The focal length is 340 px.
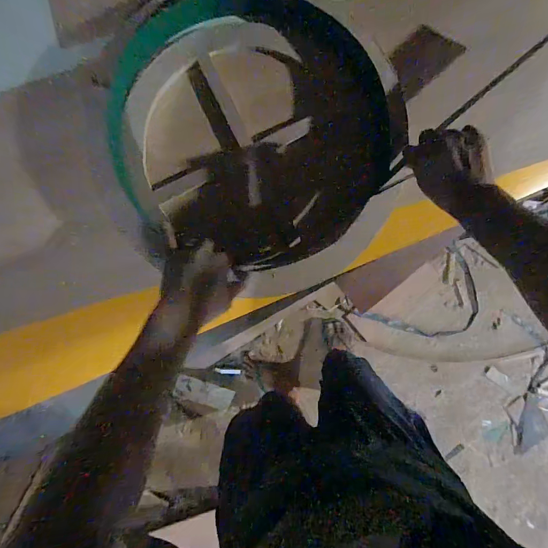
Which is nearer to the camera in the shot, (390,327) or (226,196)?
(226,196)

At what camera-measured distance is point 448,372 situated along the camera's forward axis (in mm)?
1387

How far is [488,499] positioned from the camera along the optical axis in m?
1.36

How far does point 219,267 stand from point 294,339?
3.179 ft

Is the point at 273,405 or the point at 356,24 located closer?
the point at 356,24

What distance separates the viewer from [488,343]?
4.483 ft

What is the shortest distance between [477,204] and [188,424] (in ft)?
4.22

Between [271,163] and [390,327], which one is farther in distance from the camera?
[390,327]

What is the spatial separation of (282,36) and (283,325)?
1008 millimetres

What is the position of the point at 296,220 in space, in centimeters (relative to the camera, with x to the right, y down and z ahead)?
(3.8, -8.9, 57.7)

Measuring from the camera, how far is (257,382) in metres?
1.35

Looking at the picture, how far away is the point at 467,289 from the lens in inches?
53.46

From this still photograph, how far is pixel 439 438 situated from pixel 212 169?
138.0 centimetres

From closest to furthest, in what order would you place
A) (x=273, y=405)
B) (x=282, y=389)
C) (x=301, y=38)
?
(x=301, y=38) < (x=273, y=405) < (x=282, y=389)

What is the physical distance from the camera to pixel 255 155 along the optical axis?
576 millimetres

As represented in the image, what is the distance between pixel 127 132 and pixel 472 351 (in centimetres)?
143.1

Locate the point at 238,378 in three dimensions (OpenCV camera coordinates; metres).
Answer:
(-0.138, 0.408, 1.363)

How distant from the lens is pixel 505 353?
1.35 meters

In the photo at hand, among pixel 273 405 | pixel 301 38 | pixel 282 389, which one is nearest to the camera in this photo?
pixel 301 38

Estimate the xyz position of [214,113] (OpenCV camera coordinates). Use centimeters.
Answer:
(-9.7, -26.5, 57.0)

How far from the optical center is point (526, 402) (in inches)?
53.32

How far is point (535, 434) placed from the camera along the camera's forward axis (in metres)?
1.35

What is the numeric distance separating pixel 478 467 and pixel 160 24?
1742 mm
